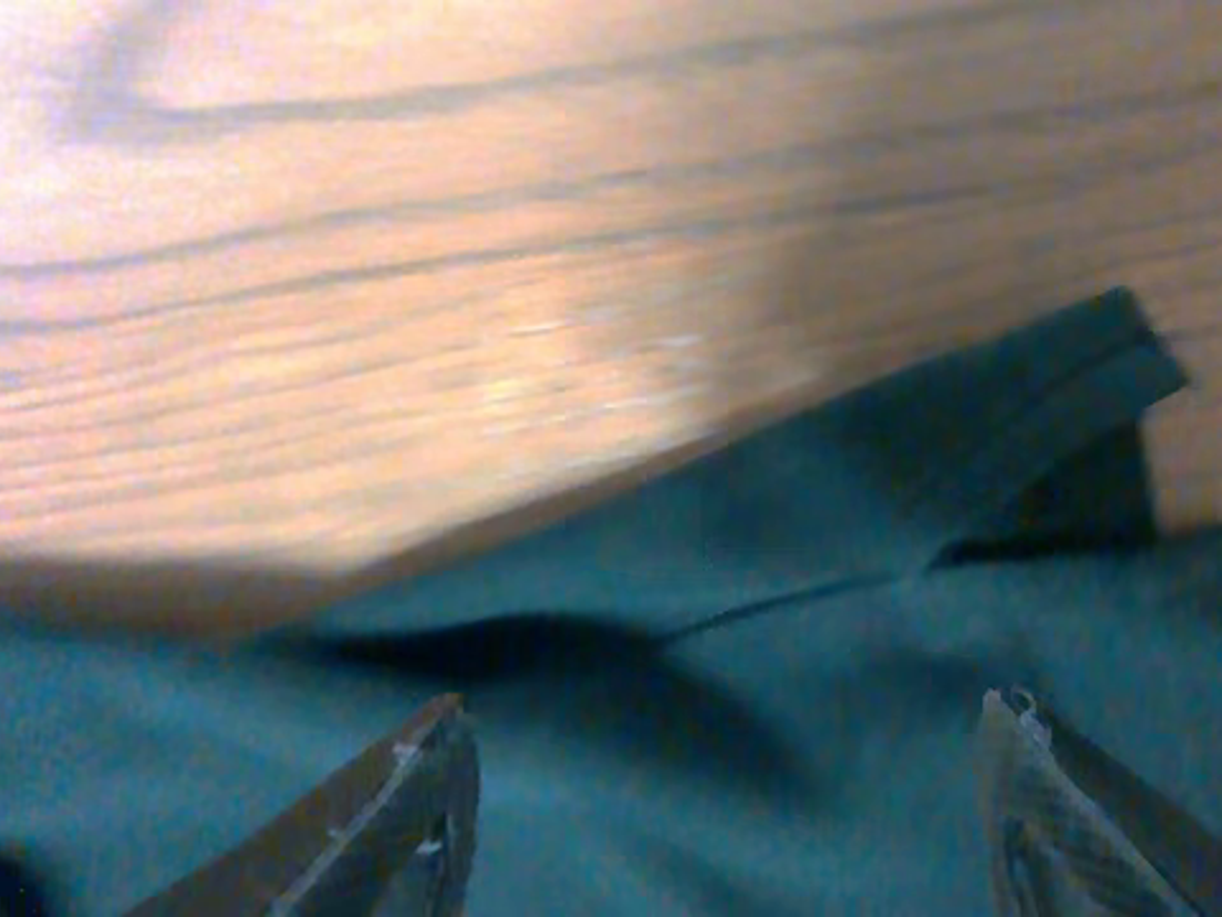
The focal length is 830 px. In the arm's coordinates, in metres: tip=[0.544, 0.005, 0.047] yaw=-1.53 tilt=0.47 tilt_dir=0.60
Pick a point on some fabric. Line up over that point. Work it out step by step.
Fabric: pixel (724, 653)
Where the gripper would land: (796, 648)
Error right in the picture ≈ -0.013 m
Error up in the picture ≈ -0.001 m
Picture right, in the arm's axes = (cos(yaw), sin(yaw)) = (cos(-1.53), sin(-1.53)) = (0.041, -0.999)
Picture up, in the arm's axes = (-sin(yaw), cos(yaw)) = (0.999, 0.041)
Move = error right × picture right + error up × picture up = -0.013 × (0.041, -0.999) + (-0.001) × (0.999, 0.041) = (-0.002, 0.013) m
New position = tip + move = (0.544, 0.005) + (-0.002, 0.013) = (0.542, 0.018) m
Distance to move = √((-0.002)² + 0.013²) = 0.013 m
Lined up before moving (within 0.02 m)? 0.013 < 0.02, so yes
